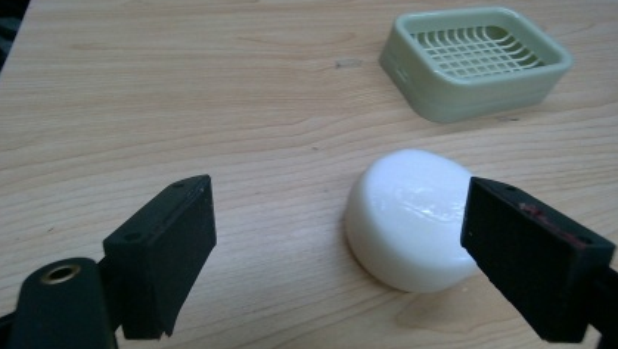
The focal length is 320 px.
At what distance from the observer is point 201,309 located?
139 mm

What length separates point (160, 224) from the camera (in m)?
0.068

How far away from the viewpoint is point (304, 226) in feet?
0.549

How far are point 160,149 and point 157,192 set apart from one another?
0.029m

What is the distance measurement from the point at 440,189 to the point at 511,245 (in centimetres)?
6.8

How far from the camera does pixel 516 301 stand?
2.93 inches

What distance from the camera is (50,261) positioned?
142 millimetres

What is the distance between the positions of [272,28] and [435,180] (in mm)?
195

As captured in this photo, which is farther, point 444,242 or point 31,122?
point 31,122

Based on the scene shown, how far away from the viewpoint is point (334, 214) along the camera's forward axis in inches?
6.81

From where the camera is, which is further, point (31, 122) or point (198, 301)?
point (31, 122)

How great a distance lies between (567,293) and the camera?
63 mm

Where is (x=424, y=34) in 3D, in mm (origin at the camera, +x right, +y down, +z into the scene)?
(91, -110, 251)

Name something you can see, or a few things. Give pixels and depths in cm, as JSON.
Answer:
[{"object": "pale green soap dish", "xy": [474, 61], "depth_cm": 24.5}, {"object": "round white soap bar", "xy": [410, 215], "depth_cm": 13.4}]

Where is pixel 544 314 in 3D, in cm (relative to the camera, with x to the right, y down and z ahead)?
(5.0, 3.0, 6.7)

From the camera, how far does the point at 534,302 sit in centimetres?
7.0

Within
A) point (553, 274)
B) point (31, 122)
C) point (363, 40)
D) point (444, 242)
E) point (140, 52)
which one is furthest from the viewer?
point (363, 40)

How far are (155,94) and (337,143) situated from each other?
0.402ft
